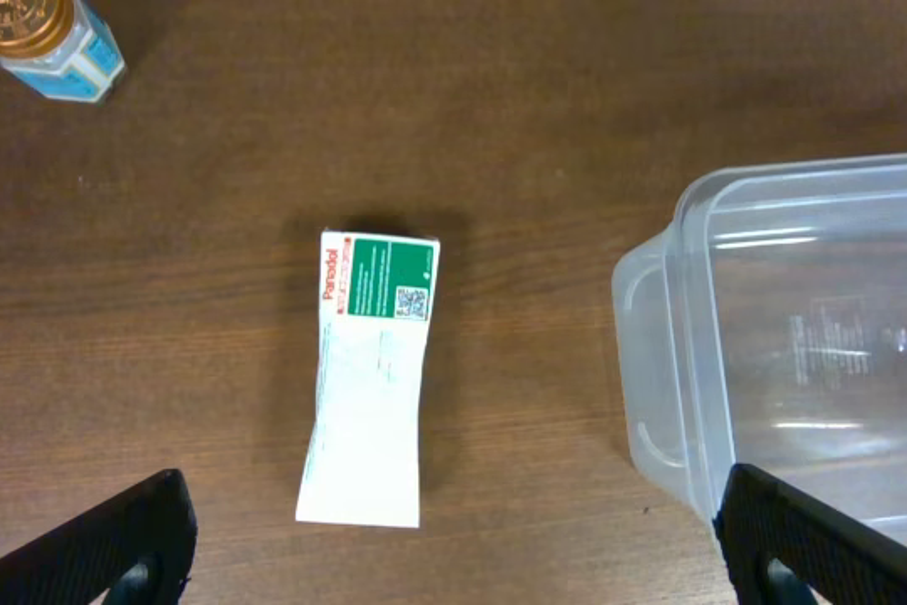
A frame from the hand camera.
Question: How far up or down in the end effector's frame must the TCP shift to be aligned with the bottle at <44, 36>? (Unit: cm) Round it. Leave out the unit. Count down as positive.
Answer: -7

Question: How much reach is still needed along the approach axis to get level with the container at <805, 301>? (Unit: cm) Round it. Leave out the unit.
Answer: 18

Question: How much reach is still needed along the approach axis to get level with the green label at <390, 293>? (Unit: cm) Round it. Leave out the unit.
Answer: 14

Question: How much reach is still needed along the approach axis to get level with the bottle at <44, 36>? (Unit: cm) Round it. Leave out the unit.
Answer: 17

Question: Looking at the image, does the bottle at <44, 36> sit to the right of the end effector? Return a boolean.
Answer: false

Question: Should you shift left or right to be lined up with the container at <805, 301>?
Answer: right

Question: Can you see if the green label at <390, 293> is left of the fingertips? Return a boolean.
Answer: true

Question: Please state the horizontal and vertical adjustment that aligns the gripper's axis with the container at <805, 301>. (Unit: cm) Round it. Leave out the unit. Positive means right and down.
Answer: (18, 5)

